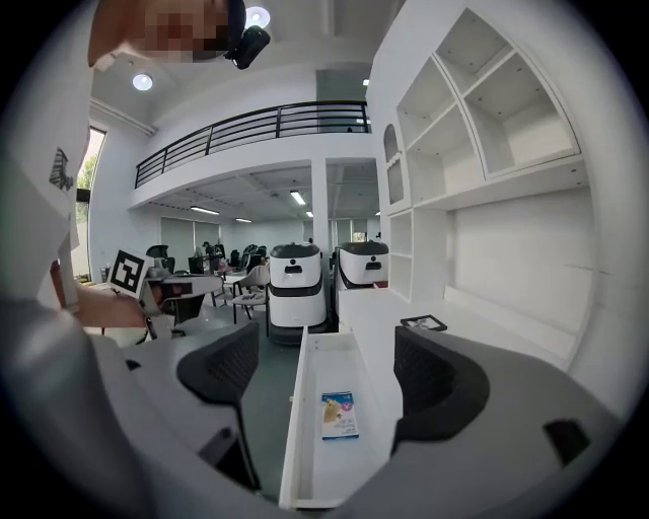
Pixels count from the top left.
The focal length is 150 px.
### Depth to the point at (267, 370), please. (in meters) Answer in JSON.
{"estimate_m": 1.121}

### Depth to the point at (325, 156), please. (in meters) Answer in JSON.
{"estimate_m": 2.014}

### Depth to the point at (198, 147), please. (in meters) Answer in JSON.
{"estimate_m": 2.259}

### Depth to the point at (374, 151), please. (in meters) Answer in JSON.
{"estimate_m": 1.951}

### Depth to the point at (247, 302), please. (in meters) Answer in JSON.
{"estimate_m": 1.622}

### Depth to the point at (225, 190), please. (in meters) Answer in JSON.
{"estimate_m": 3.327}

